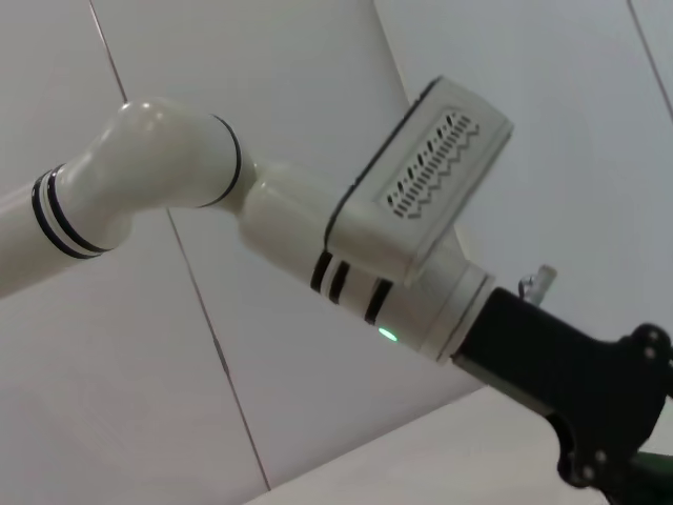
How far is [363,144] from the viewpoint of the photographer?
88.6 centimetres

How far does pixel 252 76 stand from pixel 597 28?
433 mm

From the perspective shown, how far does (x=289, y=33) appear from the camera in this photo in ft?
2.815

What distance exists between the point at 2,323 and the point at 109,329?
116 mm

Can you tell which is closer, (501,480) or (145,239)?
(501,480)

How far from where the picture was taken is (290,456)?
0.840 m

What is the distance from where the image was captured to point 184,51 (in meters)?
0.815

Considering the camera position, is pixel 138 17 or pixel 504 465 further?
pixel 138 17

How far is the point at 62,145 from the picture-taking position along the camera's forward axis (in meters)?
0.767

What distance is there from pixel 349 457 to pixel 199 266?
0.308m

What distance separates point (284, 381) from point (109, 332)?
0.744 ft

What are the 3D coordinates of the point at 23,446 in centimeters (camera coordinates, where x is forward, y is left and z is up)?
(74.3, 37.0, -22.3)

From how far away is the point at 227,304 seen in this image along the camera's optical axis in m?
0.821

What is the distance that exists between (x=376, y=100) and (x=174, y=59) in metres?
0.275

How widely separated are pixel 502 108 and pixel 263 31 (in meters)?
0.333

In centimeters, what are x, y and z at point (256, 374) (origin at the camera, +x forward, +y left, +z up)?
(82.9, 11.4, -15.6)

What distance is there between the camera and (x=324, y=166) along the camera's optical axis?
2.847ft

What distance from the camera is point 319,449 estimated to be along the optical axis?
2.794ft

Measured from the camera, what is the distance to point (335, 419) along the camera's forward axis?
0.861 meters

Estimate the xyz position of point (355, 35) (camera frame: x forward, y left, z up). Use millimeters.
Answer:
(887, -17, 303)

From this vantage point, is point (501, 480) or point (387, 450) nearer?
point (501, 480)
